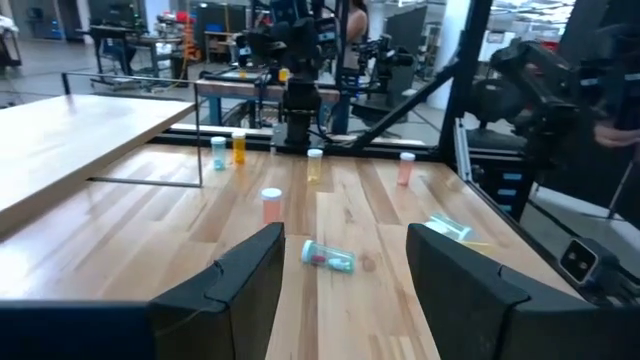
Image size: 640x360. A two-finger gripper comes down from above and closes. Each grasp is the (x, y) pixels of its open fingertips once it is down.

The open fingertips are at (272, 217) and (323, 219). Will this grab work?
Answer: No

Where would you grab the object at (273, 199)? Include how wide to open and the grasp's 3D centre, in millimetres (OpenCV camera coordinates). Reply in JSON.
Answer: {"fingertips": [[254, 210], [287, 210]], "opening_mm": 45, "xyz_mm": [-72, 38, 454]}

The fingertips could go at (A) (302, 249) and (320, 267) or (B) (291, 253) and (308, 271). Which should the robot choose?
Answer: A

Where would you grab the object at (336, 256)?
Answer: [[297, 256], [358, 258]]

